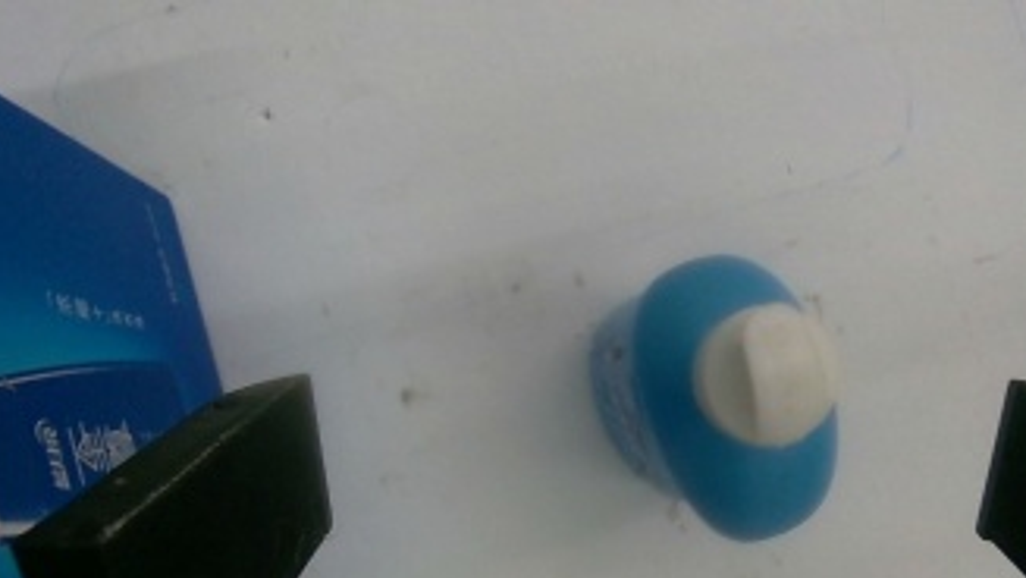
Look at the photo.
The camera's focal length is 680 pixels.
How broad is the white cap? Measure in centimetres. Reply in plain English.
Answer: Approximately 3.1 cm.
Let me check the distance from the white cap seen at (767, 365) to the box seen at (64, 343). Measure in centimetres. Reply in plain English.
Answer: My estimate is 22.2 cm.
